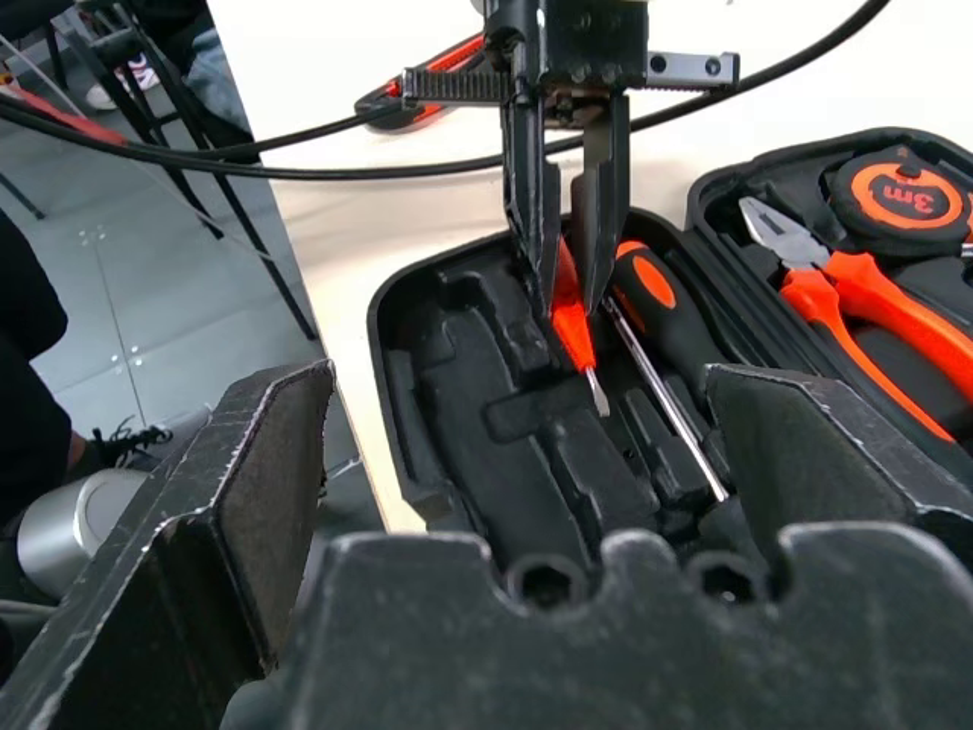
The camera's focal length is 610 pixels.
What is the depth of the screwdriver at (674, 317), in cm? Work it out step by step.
Real size ≈ 2.3 cm
Edges: (649, 337), (694, 303)
Size in the image = sqrt((694 - 649)^2 + (337 - 303)^2) = 56 px
Distance from the camera = focal length * real size / size in the image = 610 * 2.3 / 56 = 25.1 cm
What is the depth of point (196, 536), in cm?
5.8
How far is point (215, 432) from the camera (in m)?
0.068
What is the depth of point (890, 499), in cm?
6.0
